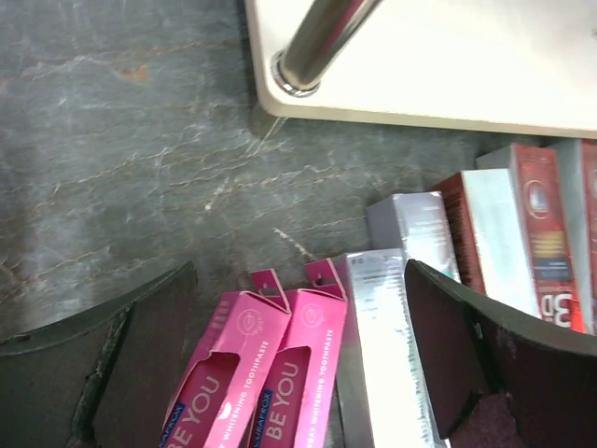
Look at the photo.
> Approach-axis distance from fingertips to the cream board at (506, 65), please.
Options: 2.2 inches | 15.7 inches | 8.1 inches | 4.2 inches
8.1 inches
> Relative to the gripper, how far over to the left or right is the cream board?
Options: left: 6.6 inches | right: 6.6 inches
right: 6.6 inches
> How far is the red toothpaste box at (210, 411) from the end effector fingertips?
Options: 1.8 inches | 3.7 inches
3.7 inches
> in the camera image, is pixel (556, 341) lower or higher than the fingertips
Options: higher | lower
lower
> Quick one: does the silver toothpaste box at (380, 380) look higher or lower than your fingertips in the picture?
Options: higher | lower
lower
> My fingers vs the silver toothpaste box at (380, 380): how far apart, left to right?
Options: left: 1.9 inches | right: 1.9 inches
right: 1.9 inches
